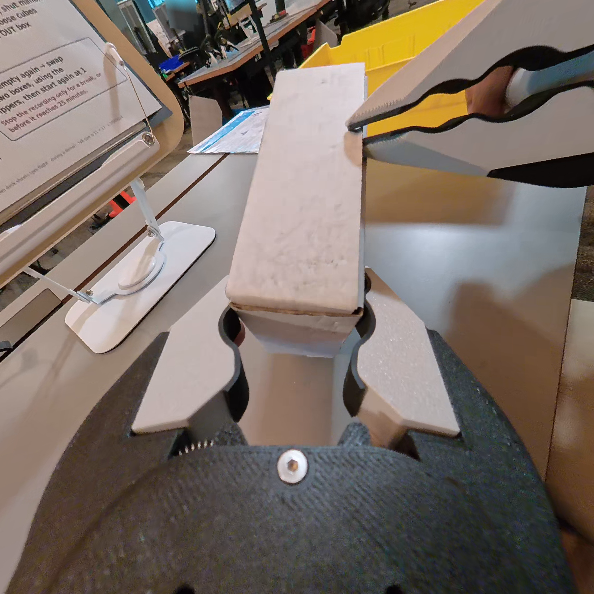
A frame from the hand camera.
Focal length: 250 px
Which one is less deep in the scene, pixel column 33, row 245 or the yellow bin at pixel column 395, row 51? pixel column 33, row 245
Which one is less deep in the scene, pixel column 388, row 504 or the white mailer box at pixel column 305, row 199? pixel column 388, row 504
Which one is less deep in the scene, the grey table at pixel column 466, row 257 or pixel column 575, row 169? pixel column 575, row 169
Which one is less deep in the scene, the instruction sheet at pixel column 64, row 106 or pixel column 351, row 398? pixel column 351, row 398
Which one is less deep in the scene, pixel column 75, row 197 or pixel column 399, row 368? pixel column 399, row 368
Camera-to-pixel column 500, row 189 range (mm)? about 249 millimetres
